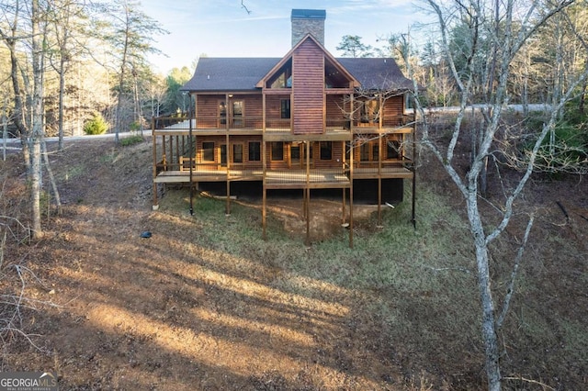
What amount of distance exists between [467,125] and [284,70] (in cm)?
1420

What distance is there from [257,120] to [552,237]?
14.4 meters

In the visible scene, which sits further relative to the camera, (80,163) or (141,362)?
(80,163)

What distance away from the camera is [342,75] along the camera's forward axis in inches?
640

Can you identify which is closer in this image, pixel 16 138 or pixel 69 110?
pixel 16 138

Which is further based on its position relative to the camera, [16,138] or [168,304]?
[16,138]

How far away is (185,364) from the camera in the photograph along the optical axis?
962 centimetres

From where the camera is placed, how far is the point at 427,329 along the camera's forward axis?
11.8m

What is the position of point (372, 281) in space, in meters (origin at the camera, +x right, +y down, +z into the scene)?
(2.92, 3.20, 13.62)

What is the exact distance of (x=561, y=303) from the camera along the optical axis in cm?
1323

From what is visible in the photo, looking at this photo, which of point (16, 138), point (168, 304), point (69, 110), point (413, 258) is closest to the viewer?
point (168, 304)

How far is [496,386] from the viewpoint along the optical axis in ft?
29.8

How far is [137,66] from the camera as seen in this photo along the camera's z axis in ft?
81.1

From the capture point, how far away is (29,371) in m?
8.70

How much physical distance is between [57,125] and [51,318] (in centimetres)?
3134

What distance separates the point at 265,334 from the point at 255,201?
7.79 m

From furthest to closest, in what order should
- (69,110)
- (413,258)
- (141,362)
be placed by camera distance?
(69,110)
(413,258)
(141,362)

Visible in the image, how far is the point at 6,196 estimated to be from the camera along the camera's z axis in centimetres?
1560

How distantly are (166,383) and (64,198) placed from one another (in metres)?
11.8

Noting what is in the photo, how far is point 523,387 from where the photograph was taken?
404 inches

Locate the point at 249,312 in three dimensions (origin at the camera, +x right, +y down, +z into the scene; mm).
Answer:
(-1424, 3744, 11703)

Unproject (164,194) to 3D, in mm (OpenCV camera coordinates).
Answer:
(-6170, -66, 17500)

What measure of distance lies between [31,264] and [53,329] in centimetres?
324
